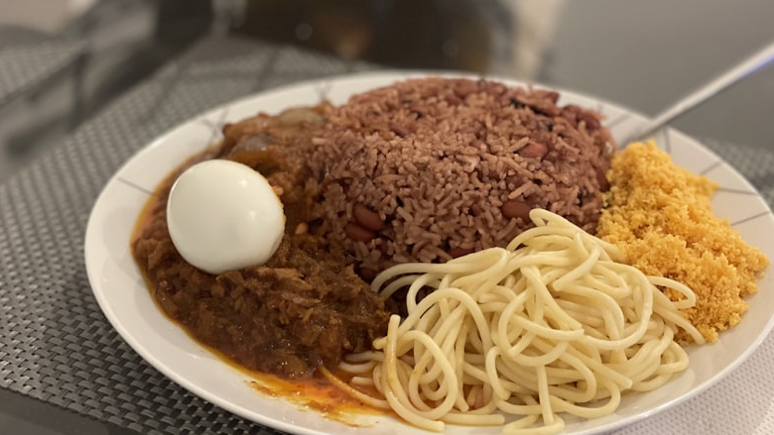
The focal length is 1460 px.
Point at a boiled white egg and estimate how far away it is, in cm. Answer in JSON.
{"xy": [223, 216], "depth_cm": 56.2}
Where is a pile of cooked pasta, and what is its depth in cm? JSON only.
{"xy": [523, 334], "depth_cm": 56.2}
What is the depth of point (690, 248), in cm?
58.1
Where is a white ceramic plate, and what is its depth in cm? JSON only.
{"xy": [387, 428], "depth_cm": 53.0}
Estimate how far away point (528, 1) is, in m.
0.89
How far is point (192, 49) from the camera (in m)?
0.81
